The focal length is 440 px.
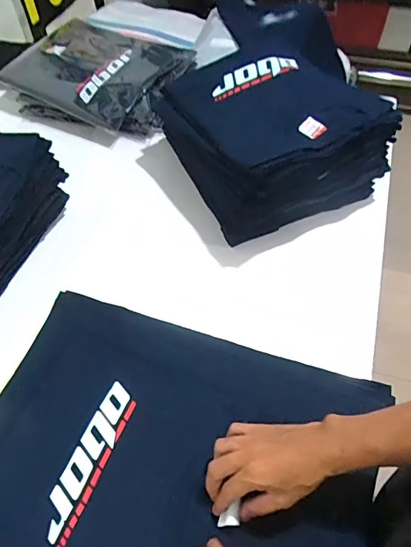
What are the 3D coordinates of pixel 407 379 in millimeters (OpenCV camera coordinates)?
(730, 384, 1586)

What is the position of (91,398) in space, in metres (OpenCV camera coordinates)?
(-0.158, 0.174, 0.600)

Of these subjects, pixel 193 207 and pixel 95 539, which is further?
pixel 193 207

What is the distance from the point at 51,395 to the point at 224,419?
0.790 feet

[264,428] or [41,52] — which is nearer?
[264,428]

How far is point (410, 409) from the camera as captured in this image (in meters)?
0.446

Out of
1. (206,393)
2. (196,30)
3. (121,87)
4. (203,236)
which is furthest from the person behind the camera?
(196,30)

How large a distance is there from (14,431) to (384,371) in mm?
1391

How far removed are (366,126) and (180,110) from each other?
0.323 m

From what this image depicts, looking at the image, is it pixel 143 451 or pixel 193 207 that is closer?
pixel 143 451

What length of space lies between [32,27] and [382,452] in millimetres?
1995

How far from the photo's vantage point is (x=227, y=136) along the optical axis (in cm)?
75.4

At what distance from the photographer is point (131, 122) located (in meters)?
0.932

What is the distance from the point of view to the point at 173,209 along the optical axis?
817 mm

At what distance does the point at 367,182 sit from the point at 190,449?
1.781 feet

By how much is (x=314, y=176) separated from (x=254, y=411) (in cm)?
38.5

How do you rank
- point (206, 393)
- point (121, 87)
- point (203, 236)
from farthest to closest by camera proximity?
point (121, 87) → point (203, 236) → point (206, 393)

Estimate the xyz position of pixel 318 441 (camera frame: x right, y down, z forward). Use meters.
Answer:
(0.124, 0.184, 0.477)

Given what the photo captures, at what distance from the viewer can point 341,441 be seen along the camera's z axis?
469mm

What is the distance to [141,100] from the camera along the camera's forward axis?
3.062 ft

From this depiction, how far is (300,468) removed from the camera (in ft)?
1.538

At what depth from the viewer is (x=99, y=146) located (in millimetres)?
932

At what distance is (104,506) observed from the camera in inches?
20.62
